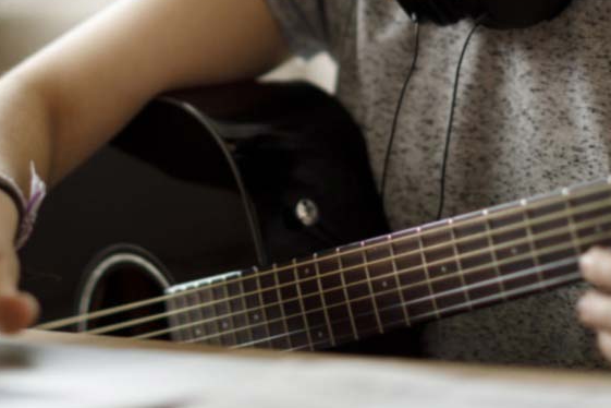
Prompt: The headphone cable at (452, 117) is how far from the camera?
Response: Looks like 116.8 cm.

